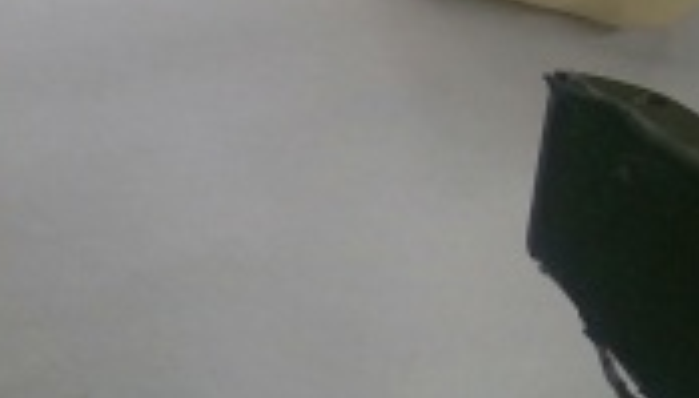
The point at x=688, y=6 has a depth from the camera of 213 millimetres.
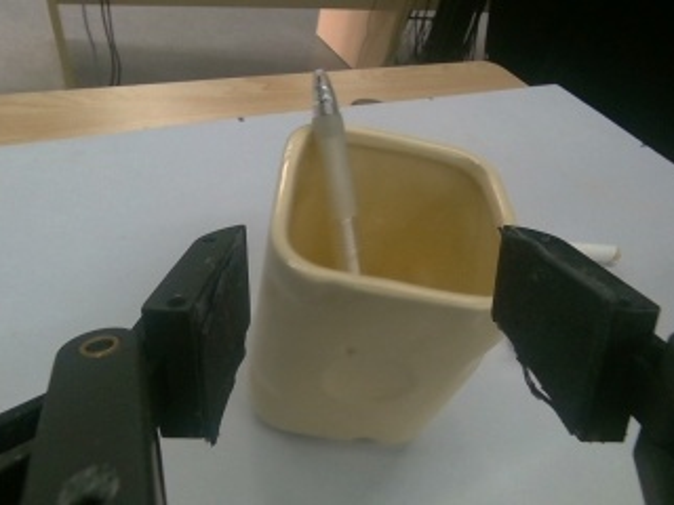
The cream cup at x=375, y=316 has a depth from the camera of 131 millimetres.
